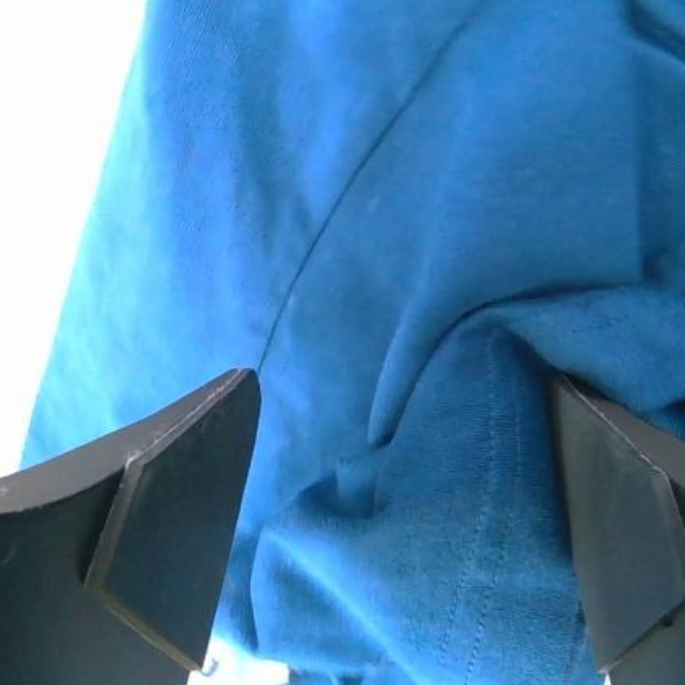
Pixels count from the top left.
The blue cloth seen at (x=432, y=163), left or right of the fingertips, and how much?
Right: 0.3 inches.
Along the line the hand is pointing, how far ahead of the fingertips does the blue cloth lie?
[1] 0.9 inches [2] 1.3 inches
[2]
